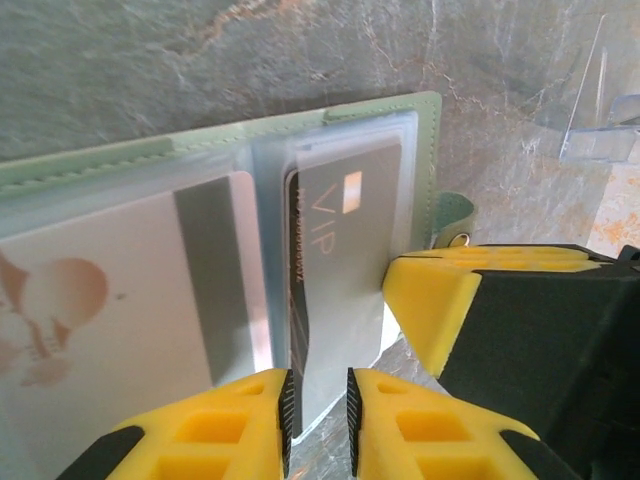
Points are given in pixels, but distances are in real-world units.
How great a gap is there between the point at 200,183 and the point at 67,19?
0.117ft

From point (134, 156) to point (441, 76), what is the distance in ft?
0.389

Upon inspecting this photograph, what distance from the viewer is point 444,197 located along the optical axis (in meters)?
0.173

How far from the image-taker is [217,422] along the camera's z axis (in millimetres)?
71

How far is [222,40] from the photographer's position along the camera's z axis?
0.083 metres

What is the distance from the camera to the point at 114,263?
74mm

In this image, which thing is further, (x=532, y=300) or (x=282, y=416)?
(x=532, y=300)

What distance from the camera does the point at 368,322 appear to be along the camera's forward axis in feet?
0.495

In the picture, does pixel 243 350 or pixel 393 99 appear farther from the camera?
pixel 393 99

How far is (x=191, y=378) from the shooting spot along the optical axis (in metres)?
0.094

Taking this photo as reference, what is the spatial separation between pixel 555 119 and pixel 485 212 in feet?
0.345

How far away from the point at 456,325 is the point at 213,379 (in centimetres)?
6.9

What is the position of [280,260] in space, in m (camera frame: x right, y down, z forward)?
(-0.009, 0.005, 0.101)

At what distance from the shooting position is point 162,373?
3.44 inches

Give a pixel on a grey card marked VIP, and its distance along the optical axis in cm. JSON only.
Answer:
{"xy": [350, 240], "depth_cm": 12.0}

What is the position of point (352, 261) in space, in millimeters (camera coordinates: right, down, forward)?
(12, 7, 126)

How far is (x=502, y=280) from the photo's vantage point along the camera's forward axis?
10.6 cm
